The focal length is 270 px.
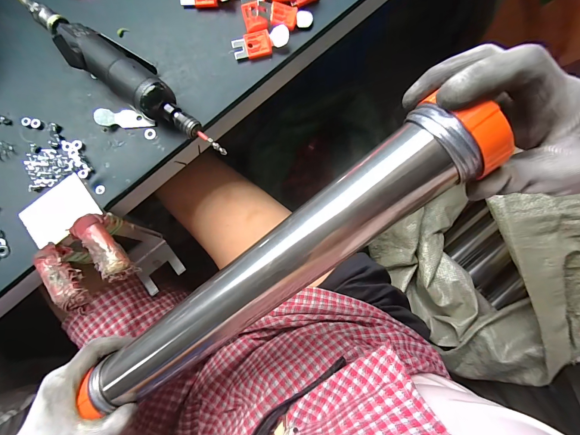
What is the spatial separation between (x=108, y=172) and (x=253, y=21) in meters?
0.232

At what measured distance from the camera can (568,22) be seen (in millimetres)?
680

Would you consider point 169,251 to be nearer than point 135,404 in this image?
No

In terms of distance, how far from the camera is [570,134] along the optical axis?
0.169 m

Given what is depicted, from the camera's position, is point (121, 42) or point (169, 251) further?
point (169, 251)

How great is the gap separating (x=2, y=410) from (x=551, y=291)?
0.787 m

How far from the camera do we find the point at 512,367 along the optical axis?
1.528ft

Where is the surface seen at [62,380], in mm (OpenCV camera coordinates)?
(-208, 149, 237)

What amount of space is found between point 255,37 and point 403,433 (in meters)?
0.384

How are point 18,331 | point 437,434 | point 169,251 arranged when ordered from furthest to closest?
point 18,331 → point 169,251 → point 437,434

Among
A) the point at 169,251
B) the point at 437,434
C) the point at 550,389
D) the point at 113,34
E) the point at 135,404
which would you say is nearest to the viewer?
the point at 437,434

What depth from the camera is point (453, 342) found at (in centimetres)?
51.8

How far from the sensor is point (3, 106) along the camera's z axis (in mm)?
300

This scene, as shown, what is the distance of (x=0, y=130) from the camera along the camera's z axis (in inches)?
11.53

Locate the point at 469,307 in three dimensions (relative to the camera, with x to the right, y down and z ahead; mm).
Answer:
(336, 169, 525)

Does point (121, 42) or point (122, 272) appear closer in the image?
point (122, 272)

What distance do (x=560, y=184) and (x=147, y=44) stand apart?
401mm

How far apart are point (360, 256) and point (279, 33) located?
0.311 meters

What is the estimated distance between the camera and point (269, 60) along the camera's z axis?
31.7 centimetres

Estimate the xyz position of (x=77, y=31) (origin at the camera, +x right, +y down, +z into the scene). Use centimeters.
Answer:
(-21.8, -19.0, 27.5)

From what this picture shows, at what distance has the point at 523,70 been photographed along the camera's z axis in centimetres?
14.6

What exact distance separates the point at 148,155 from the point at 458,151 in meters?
0.288

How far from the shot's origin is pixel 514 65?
0.145 metres
